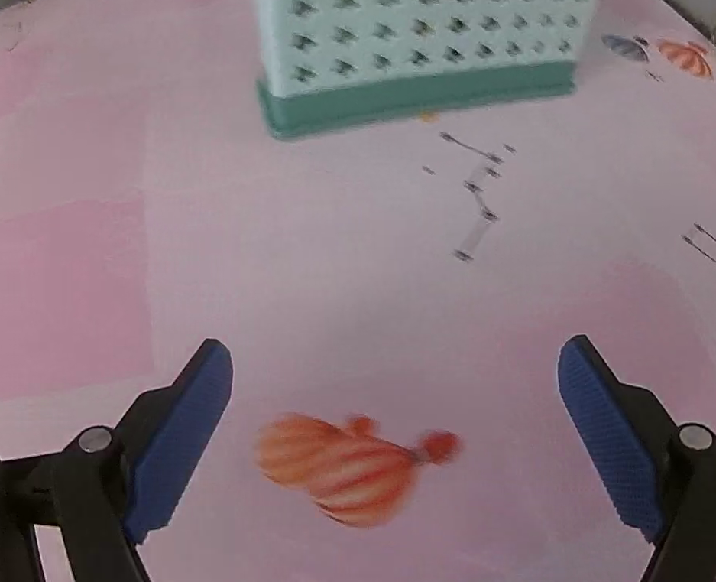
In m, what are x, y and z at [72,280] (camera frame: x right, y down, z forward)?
(-0.117, 0.000, 0.168)

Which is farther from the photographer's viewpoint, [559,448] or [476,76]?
[476,76]

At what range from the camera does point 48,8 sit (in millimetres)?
307

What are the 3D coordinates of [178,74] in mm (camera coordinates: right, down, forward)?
(-110, -124, 243)

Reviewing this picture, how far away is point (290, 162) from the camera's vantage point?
20.6 cm

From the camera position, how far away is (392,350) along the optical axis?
0.526 feet

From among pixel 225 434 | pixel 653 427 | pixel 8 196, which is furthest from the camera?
pixel 8 196

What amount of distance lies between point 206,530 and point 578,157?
23.2 centimetres

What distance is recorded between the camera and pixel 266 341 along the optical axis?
160 millimetres

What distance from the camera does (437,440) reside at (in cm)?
14.4

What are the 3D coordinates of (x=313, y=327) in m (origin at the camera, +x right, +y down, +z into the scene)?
(-0.016, 0.013, 0.164)

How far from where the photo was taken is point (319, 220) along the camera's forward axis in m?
0.190

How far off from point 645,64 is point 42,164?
41.4 cm

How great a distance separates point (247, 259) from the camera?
7.00 inches

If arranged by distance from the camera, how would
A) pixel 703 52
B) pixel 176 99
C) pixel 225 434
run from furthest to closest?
1. pixel 703 52
2. pixel 176 99
3. pixel 225 434

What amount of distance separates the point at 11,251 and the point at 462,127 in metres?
0.230

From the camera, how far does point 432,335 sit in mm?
164

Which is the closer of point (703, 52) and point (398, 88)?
point (398, 88)

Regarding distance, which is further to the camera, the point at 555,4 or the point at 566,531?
the point at 555,4

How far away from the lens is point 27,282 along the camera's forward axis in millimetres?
165

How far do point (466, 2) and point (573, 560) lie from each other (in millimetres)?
227

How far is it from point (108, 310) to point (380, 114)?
155 millimetres

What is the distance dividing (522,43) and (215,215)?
17.5 cm
